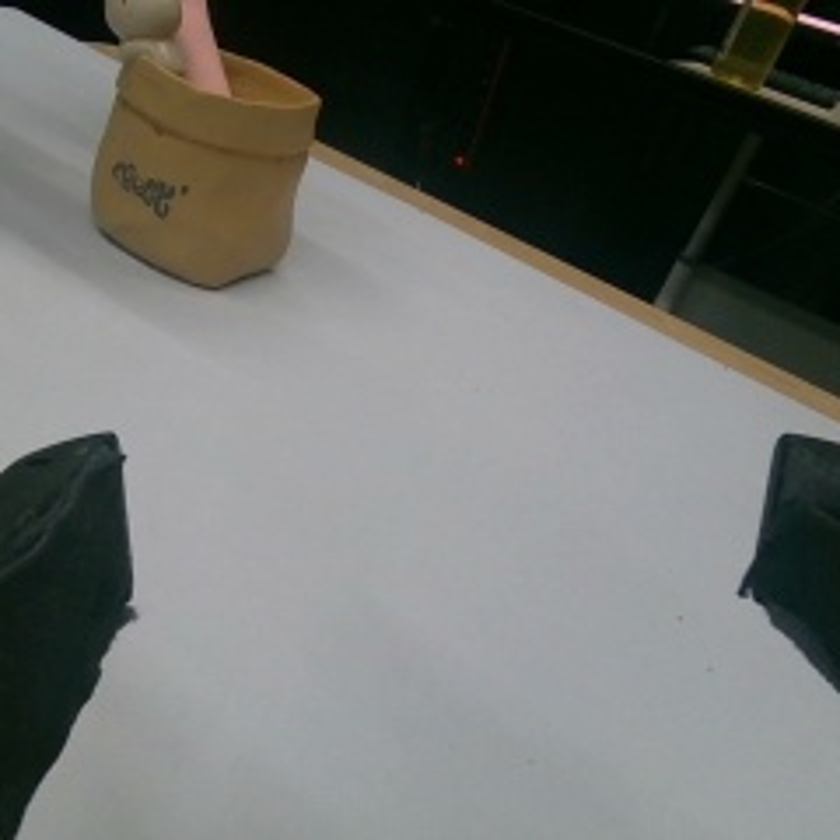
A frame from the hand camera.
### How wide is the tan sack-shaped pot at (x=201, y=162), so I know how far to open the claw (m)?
around 0.077 m

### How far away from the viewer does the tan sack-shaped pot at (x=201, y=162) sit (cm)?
around 28.3 cm

